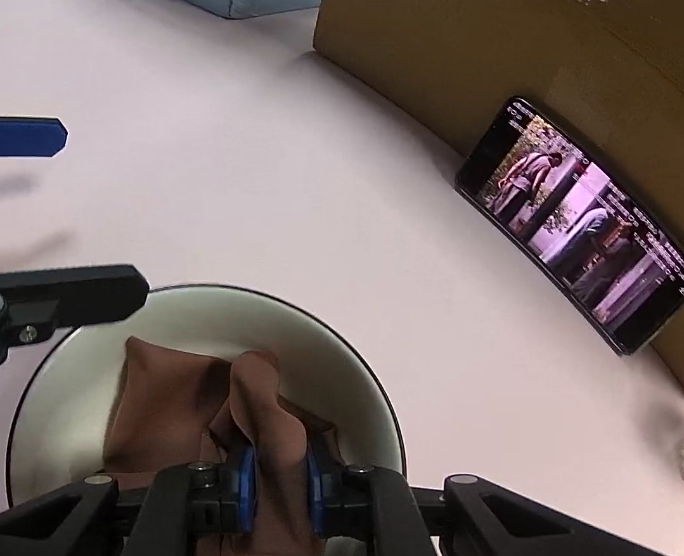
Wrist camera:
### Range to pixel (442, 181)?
318 mm.

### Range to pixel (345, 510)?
94 mm.

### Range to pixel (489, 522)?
72 mm.

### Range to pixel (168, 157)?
263 mm.

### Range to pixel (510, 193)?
295 mm.

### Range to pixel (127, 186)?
242 mm.

